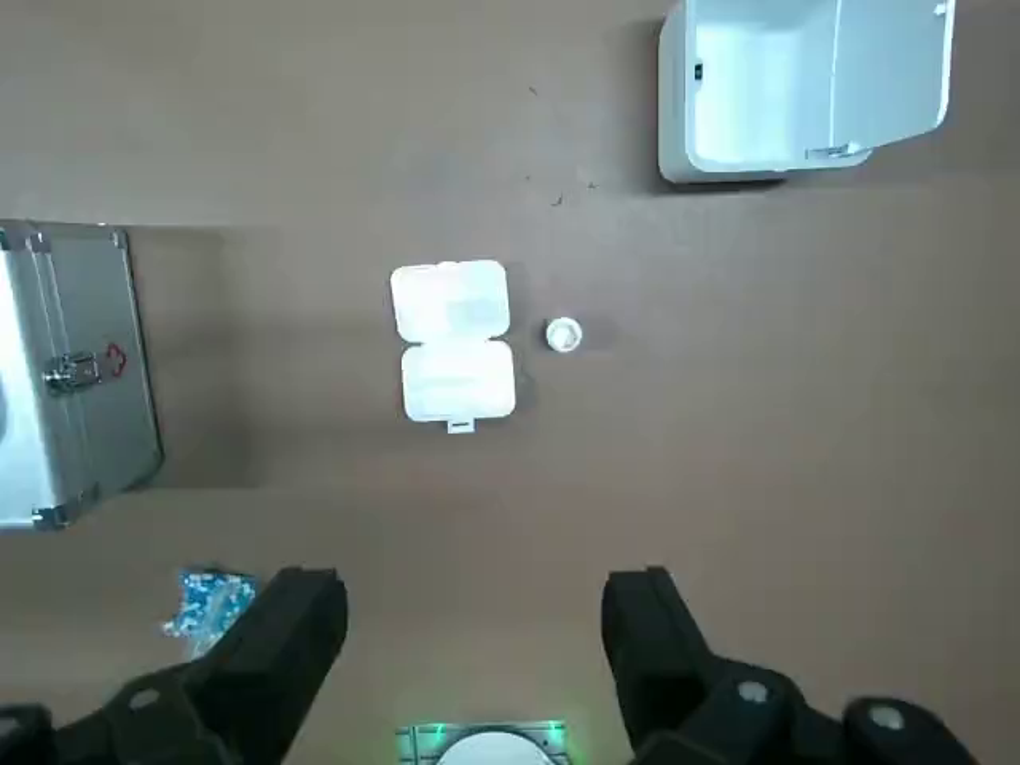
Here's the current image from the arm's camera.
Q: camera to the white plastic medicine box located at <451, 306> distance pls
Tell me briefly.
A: That's 59.6 cm.
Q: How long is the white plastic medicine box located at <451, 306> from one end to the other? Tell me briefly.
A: It's about 16.3 cm long.
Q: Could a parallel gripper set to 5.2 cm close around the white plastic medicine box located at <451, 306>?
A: no
